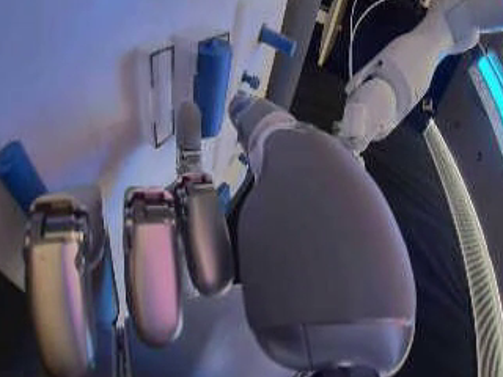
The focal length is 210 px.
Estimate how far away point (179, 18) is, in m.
0.12
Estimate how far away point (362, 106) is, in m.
0.32
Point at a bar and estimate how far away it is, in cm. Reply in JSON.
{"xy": [211, 80], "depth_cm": 14.1}
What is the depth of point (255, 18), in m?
0.21
